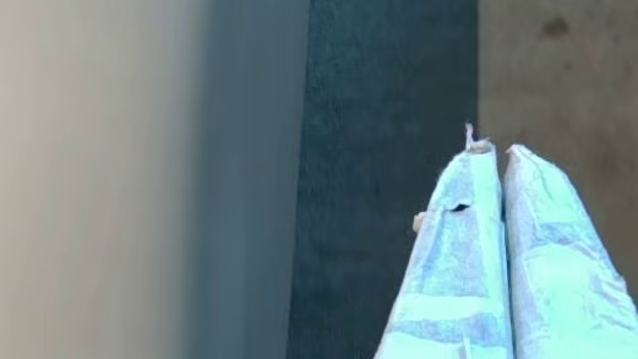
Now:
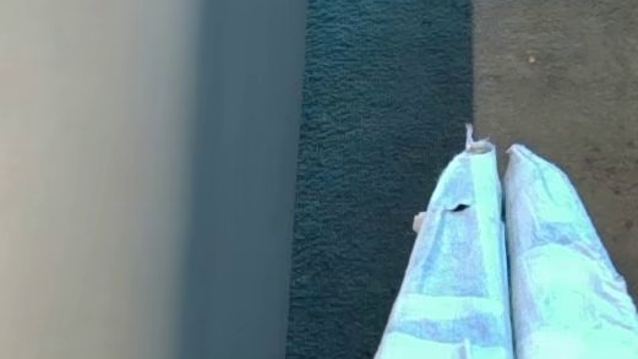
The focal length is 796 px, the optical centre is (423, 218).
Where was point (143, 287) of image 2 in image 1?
out of view
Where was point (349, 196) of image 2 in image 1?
[360, 46]
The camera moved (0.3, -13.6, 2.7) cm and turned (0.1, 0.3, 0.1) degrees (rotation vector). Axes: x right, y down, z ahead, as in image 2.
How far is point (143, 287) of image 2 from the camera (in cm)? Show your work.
Same point in image 1: out of view, so can't triangulate
Estimated depth ≈ 25.2 cm
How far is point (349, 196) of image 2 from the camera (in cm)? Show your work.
Same point in image 1: (360, 46)
Lens distortion: small
Without the rotation = (360, 46) rotated by (-0.1, -0.3, -0.1) degrees = (356, 47)
Parallax in y = 47 - 196 = -149 px
Pixels from centre = 47 - 218 = -171 px
Depth = (focal length * move down - pixels from centre * move ahead) / parallax = (796 * (-13.6) - (-171) * 2.7) / (-149) = (-10825.6 - (-461.7)) / (-149) = -10363.9 / (-149) = 69.6 cm
